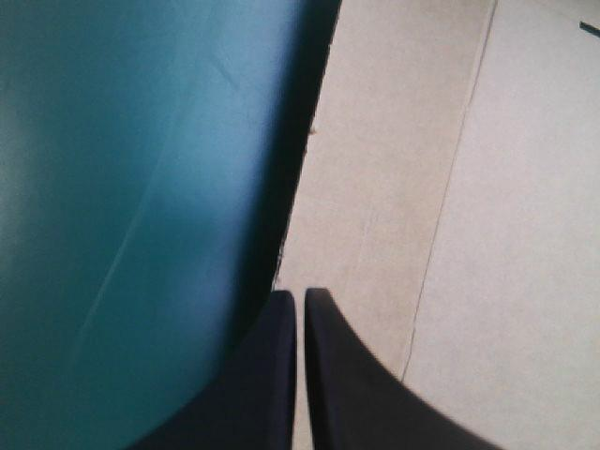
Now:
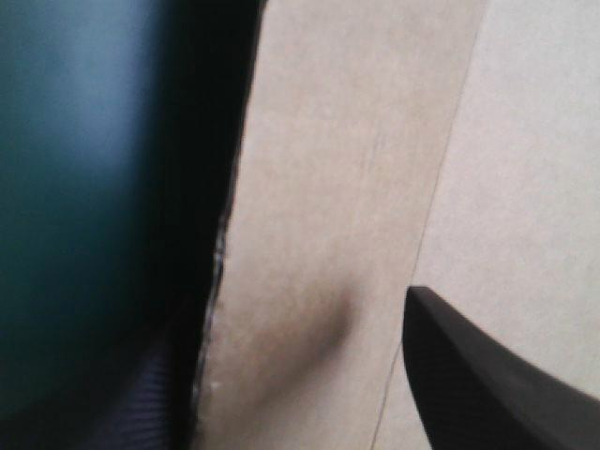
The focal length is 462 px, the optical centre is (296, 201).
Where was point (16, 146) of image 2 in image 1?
[198, 204]
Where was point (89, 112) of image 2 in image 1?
[231, 191]
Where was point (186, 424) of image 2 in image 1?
on the gripper
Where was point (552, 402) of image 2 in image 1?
on the gripper
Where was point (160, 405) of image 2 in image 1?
on the gripper
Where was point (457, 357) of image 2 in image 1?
on the gripper
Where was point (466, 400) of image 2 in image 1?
on the gripper
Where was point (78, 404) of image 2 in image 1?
on the gripper
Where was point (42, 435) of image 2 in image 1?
on the gripper
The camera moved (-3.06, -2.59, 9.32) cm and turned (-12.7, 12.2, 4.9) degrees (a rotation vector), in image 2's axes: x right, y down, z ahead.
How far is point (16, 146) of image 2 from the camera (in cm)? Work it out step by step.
In image 1: (198, 204)
Lens distortion: small
Corrected for the turn = (198, 204) rotated by (12.7, -12.2, -4.9) degrees = (81, 110)
Shift in x = 81 - 16 = 65 px
Pixels from centre = 81 - 296 = -215 px
Depth = (focal length * move right - pixels from centre * move ahead) / shift = (462 * (-3.06) - (-215) * 9.32) / 65 = (-1413.72 - (-2003.8)) / 65 = 590.08 / 65 = 9.1 cm
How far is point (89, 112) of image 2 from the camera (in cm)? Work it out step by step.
In image 1: (231, 191)
Lens distortion: small
Corrected for the turn = (231, 191) rotated by (12.7, -12.2, -4.9) degrees = (117, 93)
Shift in x = 117 - 89 = 28 px
Pixels from centre = 117 - 296 = -179 px
Depth = (focal length * move right - pixels from centre * move ahead) / shift = (462 * (-3.06) - (-179) * 9.32) / 28 = (-1413.72 - (-1668.28)) / 28 = 254.56 / 28 = 9.1 cm
